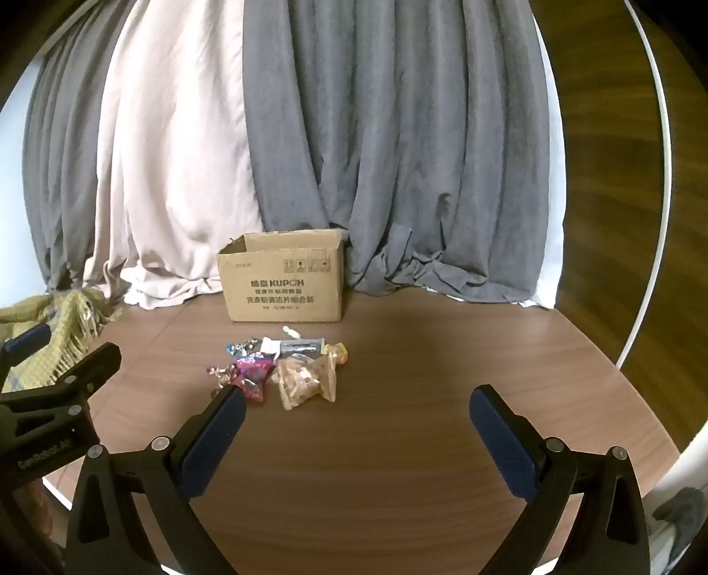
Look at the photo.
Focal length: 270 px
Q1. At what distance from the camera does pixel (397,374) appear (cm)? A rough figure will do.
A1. 39

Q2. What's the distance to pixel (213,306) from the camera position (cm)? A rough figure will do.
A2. 58

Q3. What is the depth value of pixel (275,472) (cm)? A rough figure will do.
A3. 24

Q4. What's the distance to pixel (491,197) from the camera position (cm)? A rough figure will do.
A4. 50

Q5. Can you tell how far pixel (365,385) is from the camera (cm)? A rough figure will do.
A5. 37

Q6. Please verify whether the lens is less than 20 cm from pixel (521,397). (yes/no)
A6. no

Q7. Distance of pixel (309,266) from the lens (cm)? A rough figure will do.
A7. 46

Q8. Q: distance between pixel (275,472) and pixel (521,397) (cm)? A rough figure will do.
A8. 34

